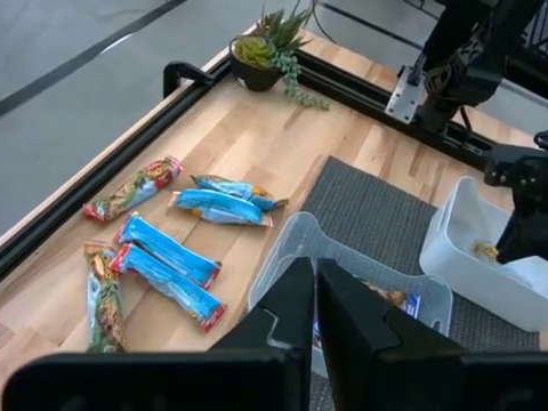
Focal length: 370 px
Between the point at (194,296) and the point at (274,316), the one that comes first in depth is the point at (274,316).
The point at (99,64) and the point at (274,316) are two thousand one hundred thirty-one millimetres apart.
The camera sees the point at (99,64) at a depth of one thousand eight hundred sixty-nine millimetres.
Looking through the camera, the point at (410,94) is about six hundred eighty-nine millimetres away.
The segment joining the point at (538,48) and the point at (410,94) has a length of three hundred twenty-four millimetres.
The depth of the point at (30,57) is one thousand eight hundred twelve millimetres.
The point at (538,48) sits seven hundred fifty-five millimetres from the camera.
